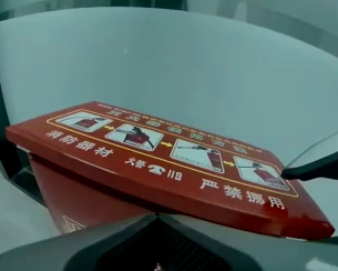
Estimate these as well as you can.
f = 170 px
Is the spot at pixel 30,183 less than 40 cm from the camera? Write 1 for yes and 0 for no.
0

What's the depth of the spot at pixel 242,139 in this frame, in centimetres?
The estimated depth of the spot at pixel 242,139 from the camera is 40.6 cm.

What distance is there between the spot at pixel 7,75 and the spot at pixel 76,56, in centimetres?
The 3D distance between the spot at pixel 7,75 and the spot at pixel 76,56 comes to 41.1 cm.

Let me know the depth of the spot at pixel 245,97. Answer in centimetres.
From the viewpoint of this photo, the spot at pixel 245,97 is 36.2 cm away.

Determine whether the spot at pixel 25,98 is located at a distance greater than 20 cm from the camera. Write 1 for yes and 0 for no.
1

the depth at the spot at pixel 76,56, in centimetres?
The distance from the camera to the spot at pixel 76,56 is 40.0 cm.

